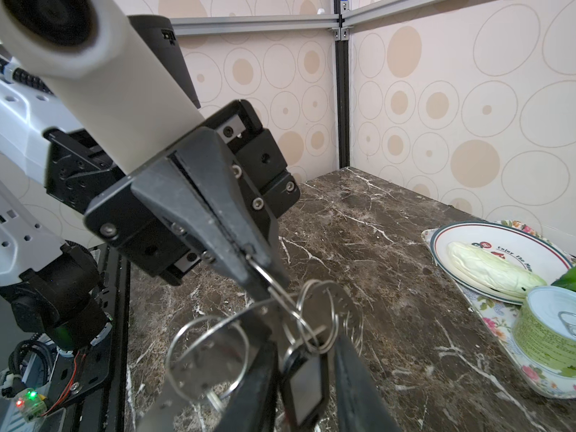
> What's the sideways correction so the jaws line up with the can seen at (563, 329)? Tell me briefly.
From here, 28.5 cm right.
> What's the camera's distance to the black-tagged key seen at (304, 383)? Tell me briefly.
Depth: 6.9 cm.
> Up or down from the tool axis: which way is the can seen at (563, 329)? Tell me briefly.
The gripper should go down.
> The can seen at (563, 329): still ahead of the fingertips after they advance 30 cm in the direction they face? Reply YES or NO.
NO
